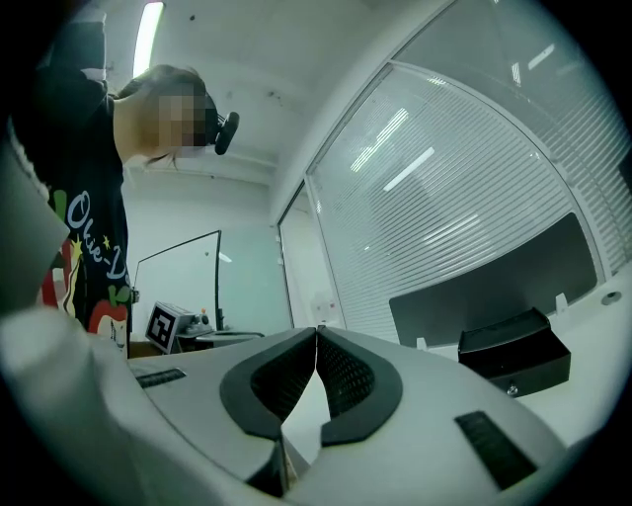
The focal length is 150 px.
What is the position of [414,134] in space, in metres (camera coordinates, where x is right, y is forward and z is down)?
(0.475, 0.535, -0.566)

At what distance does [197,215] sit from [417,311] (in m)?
2.477

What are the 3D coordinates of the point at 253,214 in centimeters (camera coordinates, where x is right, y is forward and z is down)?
(-91.9, 204.3, -53.1)

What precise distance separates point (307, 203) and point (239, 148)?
1762mm

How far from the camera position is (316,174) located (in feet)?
4.143

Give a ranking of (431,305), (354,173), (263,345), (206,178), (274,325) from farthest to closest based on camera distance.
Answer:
(206,178), (274,325), (354,173), (431,305), (263,345)

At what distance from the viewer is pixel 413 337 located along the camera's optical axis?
0.496 meters

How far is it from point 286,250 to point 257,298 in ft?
2.189

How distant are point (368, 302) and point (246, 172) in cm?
270.7

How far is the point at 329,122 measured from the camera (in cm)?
108.5

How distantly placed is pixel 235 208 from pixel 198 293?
1575 millimetres

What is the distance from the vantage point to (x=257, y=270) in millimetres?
1666

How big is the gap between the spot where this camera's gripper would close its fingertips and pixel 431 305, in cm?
57.8

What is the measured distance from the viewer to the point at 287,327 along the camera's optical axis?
1.518 metres

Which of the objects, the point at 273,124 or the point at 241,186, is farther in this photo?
the point at 241,186

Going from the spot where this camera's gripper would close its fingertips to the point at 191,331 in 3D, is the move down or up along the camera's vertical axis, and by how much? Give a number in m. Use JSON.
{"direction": "down", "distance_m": 0.074}

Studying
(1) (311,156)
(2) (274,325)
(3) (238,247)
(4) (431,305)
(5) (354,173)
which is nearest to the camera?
(4) (431,305)

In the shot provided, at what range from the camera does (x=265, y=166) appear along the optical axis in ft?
7.722

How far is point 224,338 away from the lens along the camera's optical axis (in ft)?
0.610

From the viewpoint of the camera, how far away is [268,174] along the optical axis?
2408 millimetres

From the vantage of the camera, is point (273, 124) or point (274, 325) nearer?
point (274, 325)

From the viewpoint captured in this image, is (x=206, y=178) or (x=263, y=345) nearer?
(x=263, y=345)

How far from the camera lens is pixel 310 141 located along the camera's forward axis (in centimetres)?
133.4

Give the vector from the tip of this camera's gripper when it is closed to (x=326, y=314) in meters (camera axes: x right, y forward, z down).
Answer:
(0.086, 1.014, 0.448)

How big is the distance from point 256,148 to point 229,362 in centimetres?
283.5

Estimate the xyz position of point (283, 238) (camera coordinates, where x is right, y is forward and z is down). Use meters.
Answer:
(-0.423, 1.908, -0.166)

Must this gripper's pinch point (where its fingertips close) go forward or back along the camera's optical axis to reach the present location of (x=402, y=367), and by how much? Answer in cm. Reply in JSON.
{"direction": "back", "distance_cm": 5.7}
